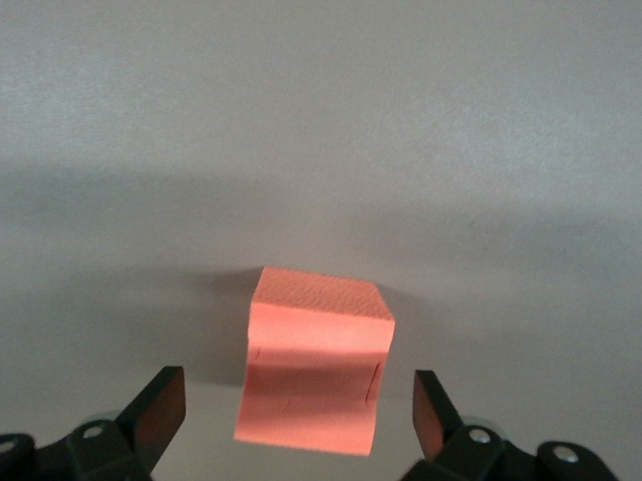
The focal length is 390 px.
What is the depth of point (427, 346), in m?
0.215
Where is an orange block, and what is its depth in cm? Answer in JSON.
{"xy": [319, 333], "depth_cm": 15.0}
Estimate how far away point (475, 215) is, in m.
0.202
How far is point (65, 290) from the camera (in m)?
0.204
